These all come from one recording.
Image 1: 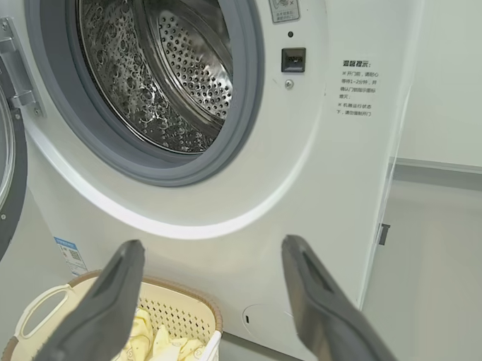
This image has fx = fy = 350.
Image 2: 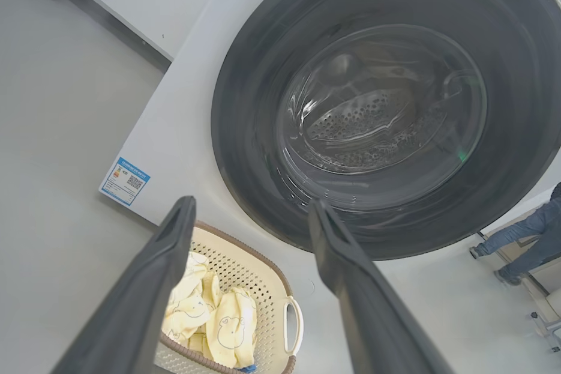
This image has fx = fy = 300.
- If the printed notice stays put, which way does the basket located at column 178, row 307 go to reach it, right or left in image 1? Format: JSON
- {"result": "right"}
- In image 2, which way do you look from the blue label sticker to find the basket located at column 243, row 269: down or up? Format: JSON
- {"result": "down"}
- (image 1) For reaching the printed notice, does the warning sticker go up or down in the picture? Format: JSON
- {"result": "up"}
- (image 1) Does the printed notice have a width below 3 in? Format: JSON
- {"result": true}
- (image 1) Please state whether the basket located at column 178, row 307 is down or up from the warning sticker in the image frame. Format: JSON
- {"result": "down"}
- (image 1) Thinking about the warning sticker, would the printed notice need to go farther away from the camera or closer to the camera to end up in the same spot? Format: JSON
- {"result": "farther"}
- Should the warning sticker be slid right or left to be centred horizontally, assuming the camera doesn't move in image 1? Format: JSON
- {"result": "right"}
